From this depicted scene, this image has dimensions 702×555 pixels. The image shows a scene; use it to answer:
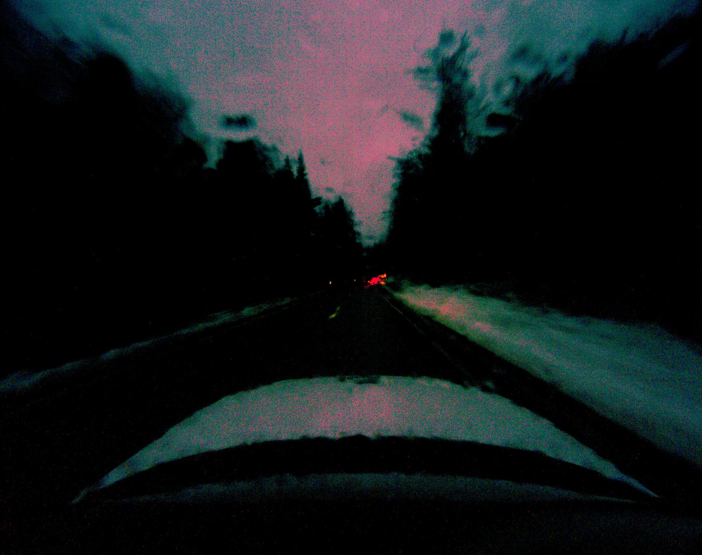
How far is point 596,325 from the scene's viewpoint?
18.7 ft

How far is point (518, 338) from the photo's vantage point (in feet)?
19.2

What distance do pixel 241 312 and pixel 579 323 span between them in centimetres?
1298

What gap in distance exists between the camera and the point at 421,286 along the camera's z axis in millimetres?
23787

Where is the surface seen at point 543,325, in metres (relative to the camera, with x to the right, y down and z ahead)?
(4.56, 1.19, 6.38)

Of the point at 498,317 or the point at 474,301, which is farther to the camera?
the point at 474,301

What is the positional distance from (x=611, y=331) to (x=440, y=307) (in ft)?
21.4

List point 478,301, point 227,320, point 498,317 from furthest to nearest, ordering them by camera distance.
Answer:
point 478,301
point 227,320
point 498,317

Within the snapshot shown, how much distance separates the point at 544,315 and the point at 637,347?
2.57 m

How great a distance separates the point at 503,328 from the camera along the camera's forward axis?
6.95 meters

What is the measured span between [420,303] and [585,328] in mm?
8497

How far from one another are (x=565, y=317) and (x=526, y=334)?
4.74ft

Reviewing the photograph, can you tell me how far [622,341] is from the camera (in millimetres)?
4653

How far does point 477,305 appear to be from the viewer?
10.5 metres

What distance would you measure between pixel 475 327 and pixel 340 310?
6.66m

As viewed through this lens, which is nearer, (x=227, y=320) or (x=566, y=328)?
(x=566, y=328)

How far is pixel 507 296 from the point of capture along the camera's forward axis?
35.6 feet

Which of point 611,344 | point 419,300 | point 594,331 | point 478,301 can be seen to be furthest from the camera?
point 419,300

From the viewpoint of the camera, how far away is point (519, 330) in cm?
656

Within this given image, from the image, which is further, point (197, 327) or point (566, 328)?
point (197, 327)

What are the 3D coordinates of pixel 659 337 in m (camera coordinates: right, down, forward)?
(5.13, 1.02, 4.43)

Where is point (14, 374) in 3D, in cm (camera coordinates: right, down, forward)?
(-625, 178, 482)

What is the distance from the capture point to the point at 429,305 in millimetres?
12753
